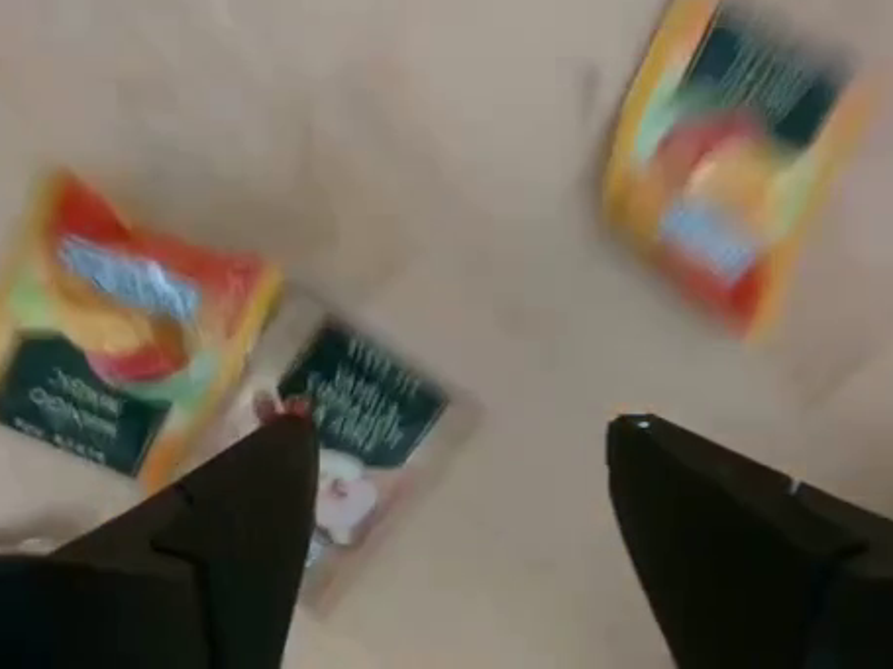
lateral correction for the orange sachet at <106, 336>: 8.9 centimetres left
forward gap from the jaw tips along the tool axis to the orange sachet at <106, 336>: 5.8 centimetres
